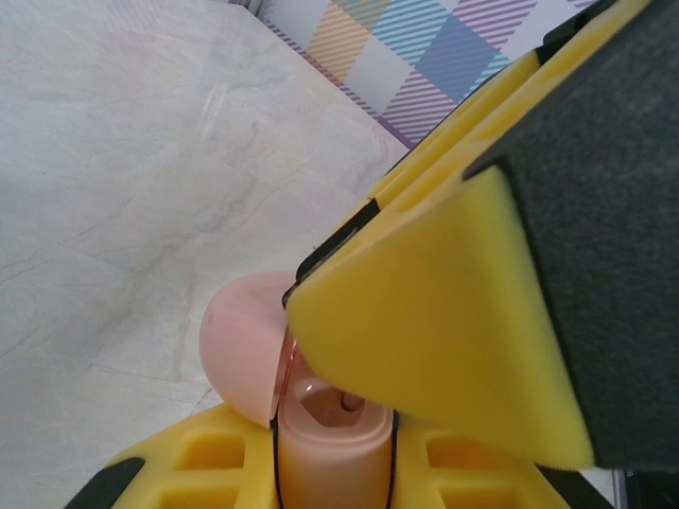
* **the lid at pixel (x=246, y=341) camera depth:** 6.7 cm
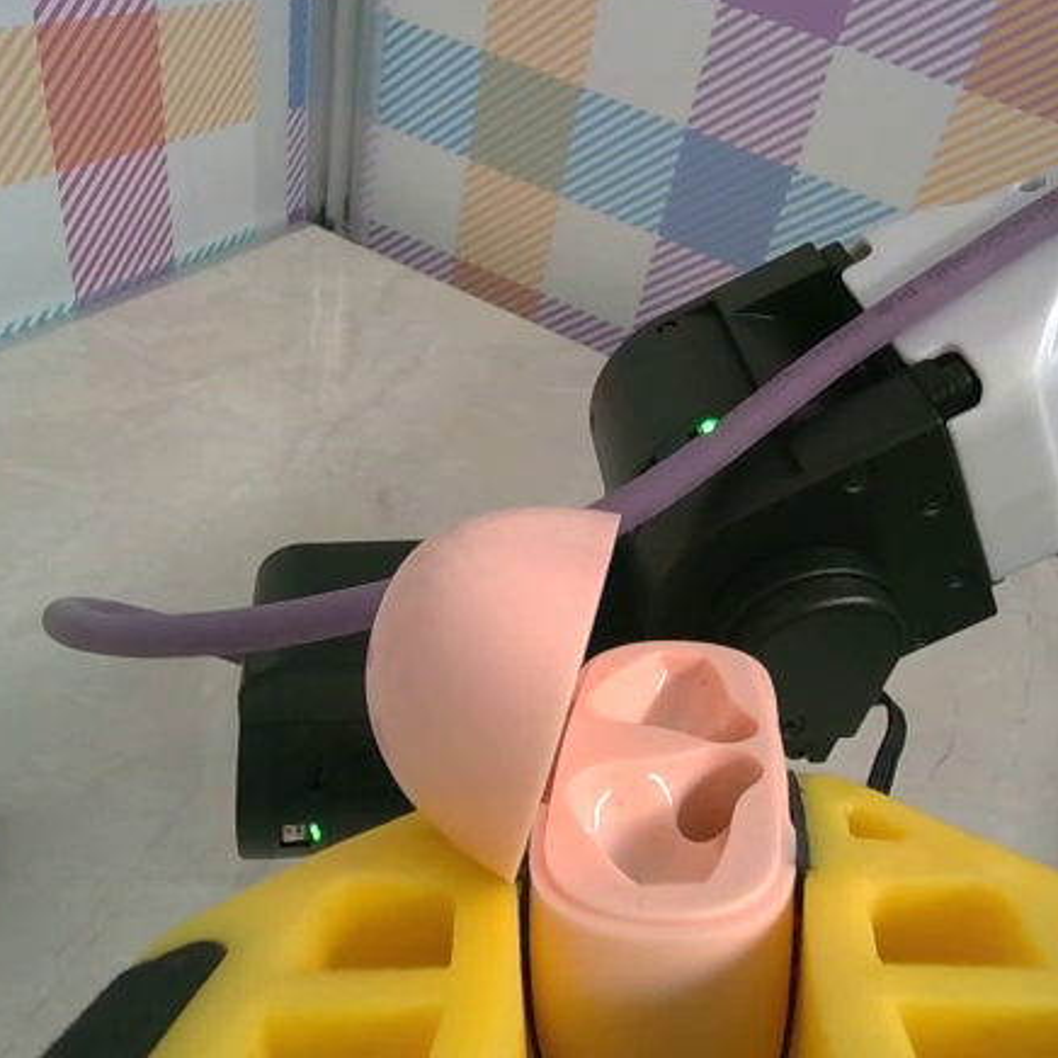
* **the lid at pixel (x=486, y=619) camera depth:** 7.0 cm
